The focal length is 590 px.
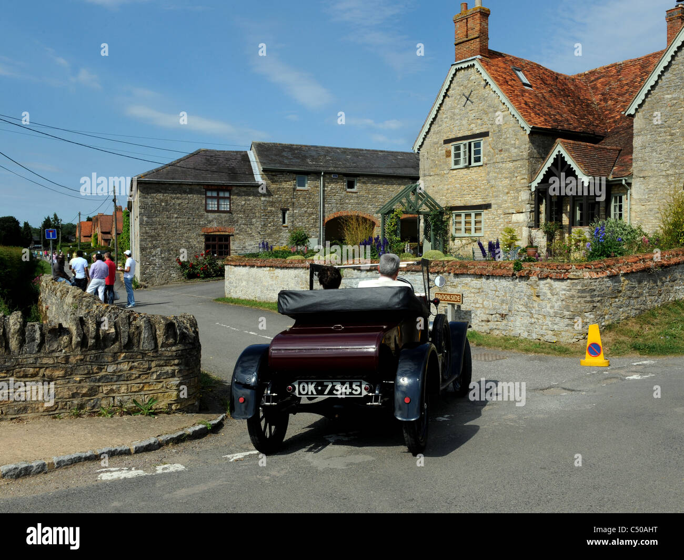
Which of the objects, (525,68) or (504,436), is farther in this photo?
(525,68)

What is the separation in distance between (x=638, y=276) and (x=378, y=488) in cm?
1033

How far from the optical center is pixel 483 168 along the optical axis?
25.0m

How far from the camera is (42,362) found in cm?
635

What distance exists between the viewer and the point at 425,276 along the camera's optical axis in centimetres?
712

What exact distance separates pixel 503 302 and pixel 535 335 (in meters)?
1.05

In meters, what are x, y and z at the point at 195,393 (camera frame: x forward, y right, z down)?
(7.18, -1.78, 1.39)

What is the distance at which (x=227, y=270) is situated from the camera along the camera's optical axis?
78.1ft

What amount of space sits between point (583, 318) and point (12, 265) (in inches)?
573

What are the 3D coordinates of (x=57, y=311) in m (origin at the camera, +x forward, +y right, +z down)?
(11.73, -5.69, 0.63)

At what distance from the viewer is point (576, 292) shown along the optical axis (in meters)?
11.7

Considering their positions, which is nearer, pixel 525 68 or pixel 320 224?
pixel 525 68

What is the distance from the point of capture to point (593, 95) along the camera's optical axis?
90.1ft

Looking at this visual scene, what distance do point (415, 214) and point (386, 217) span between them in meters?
1.69

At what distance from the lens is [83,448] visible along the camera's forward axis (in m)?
5.62

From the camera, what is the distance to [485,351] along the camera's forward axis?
1179cm

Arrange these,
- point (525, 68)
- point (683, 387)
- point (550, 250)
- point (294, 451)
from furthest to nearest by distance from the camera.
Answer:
1. point (525, 68)
2. point (550, 250)
3. point (683, 387)
4. point (294, 451)

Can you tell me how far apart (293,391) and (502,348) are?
299 inches

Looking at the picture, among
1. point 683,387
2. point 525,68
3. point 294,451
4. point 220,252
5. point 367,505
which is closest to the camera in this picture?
point 367,505

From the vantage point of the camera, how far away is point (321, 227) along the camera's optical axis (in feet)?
122

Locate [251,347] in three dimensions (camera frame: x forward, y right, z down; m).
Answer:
(5.89, -0.91, 0.68)

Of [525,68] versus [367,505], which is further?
[525,68]
